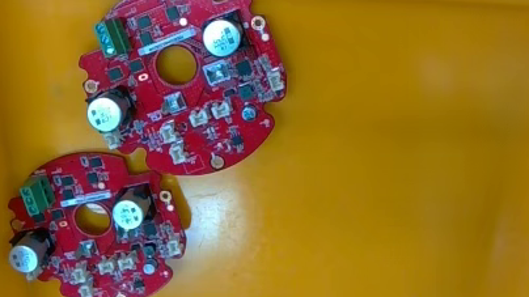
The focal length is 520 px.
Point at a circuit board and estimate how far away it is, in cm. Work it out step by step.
Pixel: (236, 59)
Opposite edges: (88, 76), (284, 86)
Size in the image = √((284 − 88)² + (86 − 76)²) = 196 px
Physical size ≈ 9.2 cm
Distance from the camera = focal length × physical size ÷ size in the image = 520 × 9.2 ÷ 196 = 24.4 cm
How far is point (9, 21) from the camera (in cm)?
23.9
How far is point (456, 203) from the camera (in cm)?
27.4
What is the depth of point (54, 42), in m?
0.242
